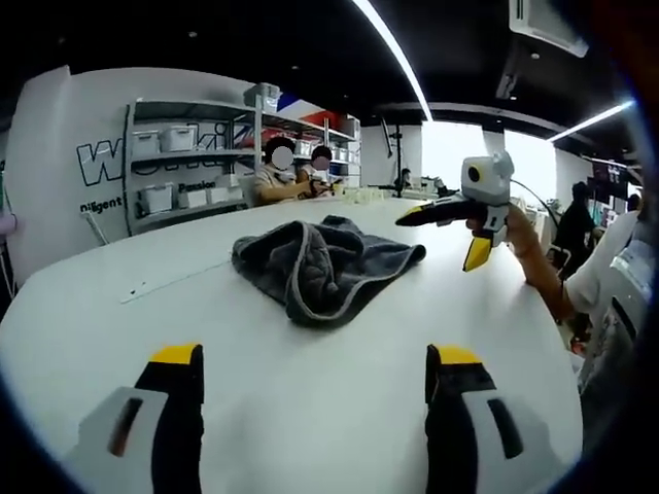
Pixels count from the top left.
**Question:** How far does the spot at (487,199) lie from the point of view of this shot? [mm] No need to be exact. Reply in plain English.
**Answer:** Close to 234 mm.

**Question:** How far is the spot at (326,434) to the spot at (431,381)? [mm] No need to be exact. Reply in plain English.
**Answer:** About 77 mm, straight-line.

**Question:** Straight-line distance, the spot at (193,371) to the spot at (467,173)? [mm] No need to be exact. Reply in plain English.
**Answer:** Around 356 mm, point to point.

**Question:** How far back from the lens is the spot at (470,263)? [mm] No need to be exact. Reply in plain English.
**Answer:** It's roughly 207 mm from the lens.

**Question:** What's the range from the camera to the spot at (473,360)? [mm] No need to be exact. Reply in plain English.
**Answer:** Its depth is about 72 mm.

**Question:** Which of the spot at (467,173) and the spot at (326,434) is the camera farther from? Reply in plain English.
**Answer:** the spot at (467,173)

**Question:** Guess how far the spot at (193,371) is from the lens. [mm] No need to be exact. Reply in plain English.
**Answer:** Maybe 71 mm.

